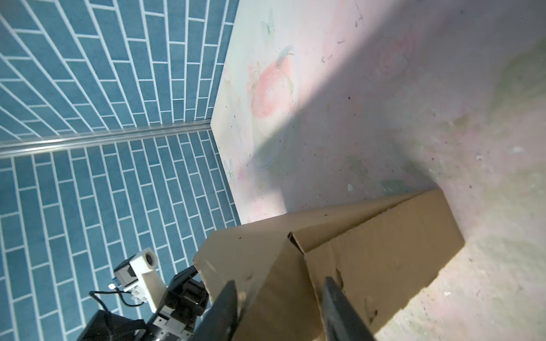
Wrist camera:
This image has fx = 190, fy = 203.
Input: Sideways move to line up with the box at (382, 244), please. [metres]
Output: Right: 0.069 metres
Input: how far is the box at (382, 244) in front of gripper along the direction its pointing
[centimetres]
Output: Approx. 3.2 centimetres
